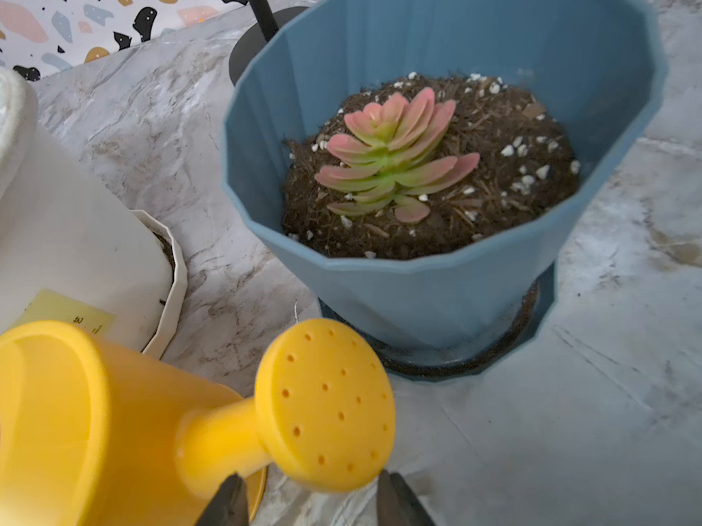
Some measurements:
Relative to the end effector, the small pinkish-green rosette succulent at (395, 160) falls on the right.
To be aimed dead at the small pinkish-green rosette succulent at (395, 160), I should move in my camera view up.
